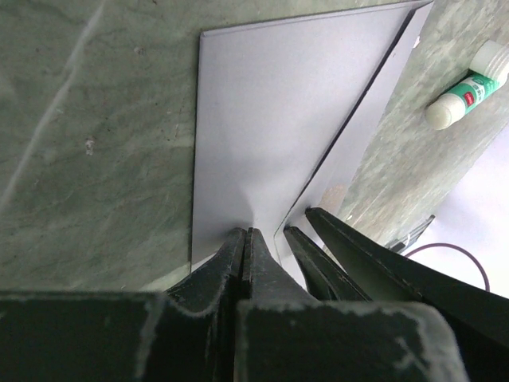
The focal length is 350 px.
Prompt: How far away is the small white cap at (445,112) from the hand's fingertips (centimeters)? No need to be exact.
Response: 15

